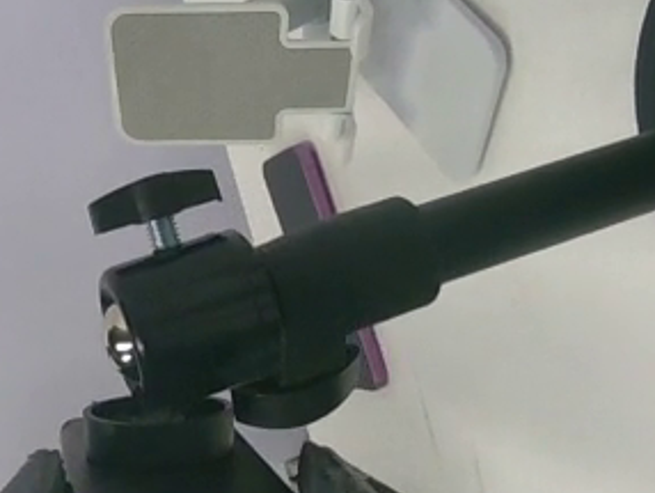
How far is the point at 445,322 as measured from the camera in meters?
0.432

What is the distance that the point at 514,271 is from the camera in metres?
0.366

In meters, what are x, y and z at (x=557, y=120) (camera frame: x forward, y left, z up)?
(0.319, -0.076, 0.041)

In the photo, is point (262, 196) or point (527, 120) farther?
point (262, 196)

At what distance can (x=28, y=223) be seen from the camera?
670mm

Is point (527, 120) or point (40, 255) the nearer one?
point (527, 120)

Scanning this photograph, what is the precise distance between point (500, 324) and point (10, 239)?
42.3 centimetres

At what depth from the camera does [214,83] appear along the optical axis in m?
0.358

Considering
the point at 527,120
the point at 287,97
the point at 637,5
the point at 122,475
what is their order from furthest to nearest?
1. the point at 287,97
2. the point at 527,120
3. the point at 637,5
4. the point at 122,475

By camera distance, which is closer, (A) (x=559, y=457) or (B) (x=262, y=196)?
(A) (x=559, y=457)

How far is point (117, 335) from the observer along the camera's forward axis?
0.151 m

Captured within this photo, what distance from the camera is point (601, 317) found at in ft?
1.070

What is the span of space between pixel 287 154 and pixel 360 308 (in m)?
0.367

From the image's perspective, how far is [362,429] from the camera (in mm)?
578

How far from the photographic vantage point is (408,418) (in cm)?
50.5

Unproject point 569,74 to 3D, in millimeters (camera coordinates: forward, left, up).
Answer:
(308, -76, 54)

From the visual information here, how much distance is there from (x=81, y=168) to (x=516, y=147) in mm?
423

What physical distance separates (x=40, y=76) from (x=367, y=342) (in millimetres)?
332

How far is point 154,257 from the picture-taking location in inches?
6.19

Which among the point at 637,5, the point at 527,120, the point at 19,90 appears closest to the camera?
the point at 637,5

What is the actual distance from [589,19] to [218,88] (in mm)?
138

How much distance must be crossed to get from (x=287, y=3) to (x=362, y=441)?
1.012 feet

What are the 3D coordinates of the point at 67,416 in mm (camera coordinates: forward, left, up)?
(706, 213, -138)
